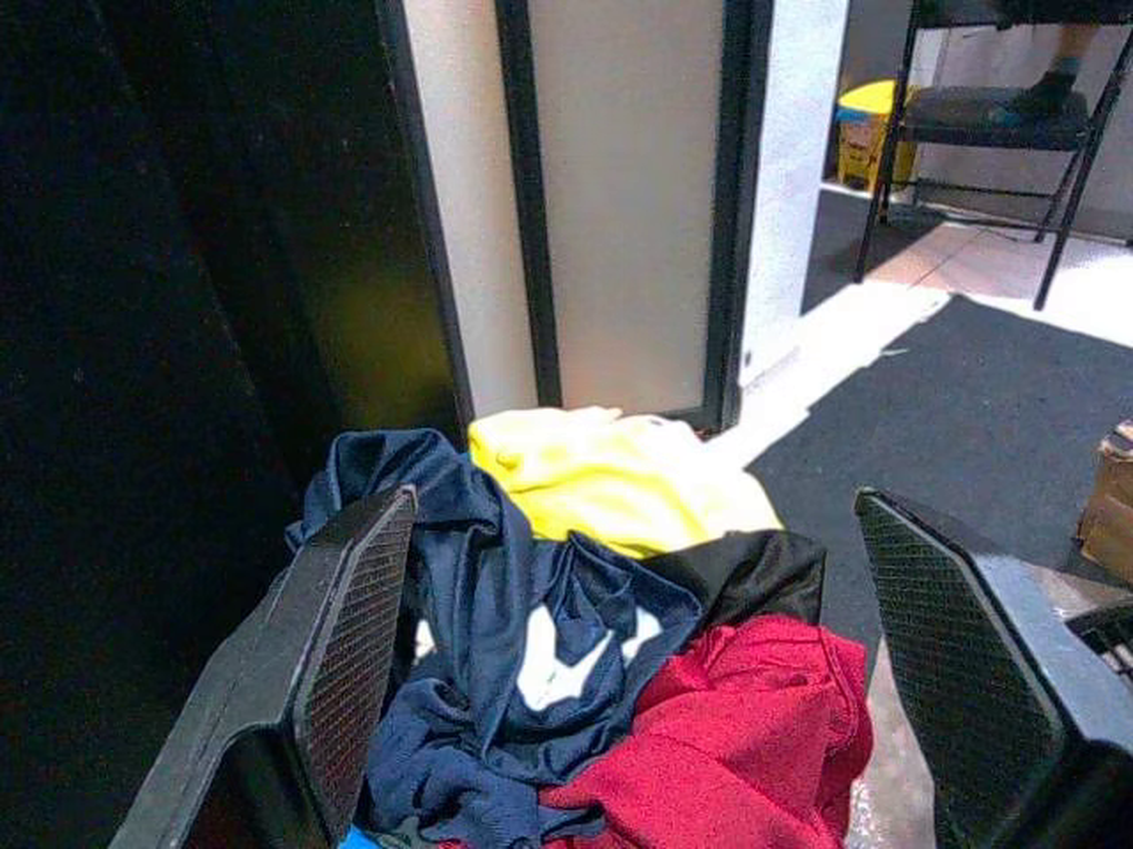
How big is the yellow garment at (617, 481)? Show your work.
True size ~ 20.1 cm
Edge pixels: (472, 455), (771, 509)
Size in pixels = sqrt((771 - 472)**2 + (509 - 455)**2) = 304 px
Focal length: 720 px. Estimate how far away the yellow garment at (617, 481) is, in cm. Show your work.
Distance = focal length * true size / size in pixels = 720 * 20.1 / 304 = 47.6 cm
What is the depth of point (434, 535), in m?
0.413
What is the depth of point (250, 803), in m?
0.067
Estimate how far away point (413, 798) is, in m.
0.338
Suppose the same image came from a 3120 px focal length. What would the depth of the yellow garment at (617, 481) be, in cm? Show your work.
Distance = focal length * true size / size in pixels = 3120 * 20.1 / 304 = 206.3 cm
